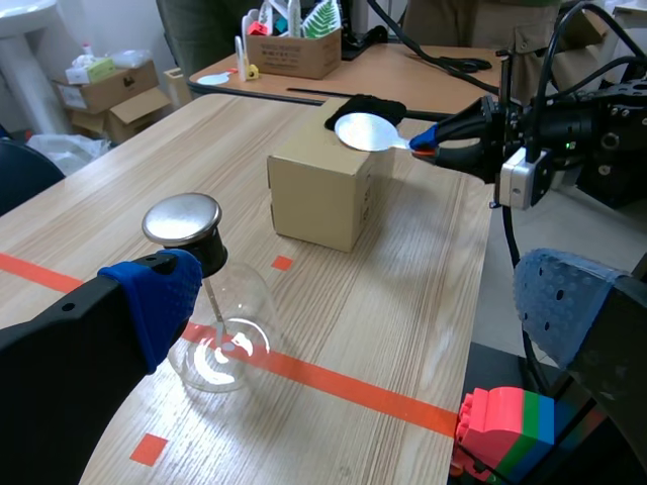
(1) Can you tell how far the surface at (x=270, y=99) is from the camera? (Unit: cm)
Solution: Approximately 80.0cm.
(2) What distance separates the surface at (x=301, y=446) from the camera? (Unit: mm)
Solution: 293mm from the camera.
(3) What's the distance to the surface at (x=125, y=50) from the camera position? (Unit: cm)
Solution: It's 217.6cm away.
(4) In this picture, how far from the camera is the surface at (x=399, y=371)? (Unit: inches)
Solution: Depth: 13.3in.
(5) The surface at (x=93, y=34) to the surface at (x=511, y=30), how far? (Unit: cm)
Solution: The distance is about 204.8cm.
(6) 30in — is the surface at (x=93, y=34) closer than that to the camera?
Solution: no
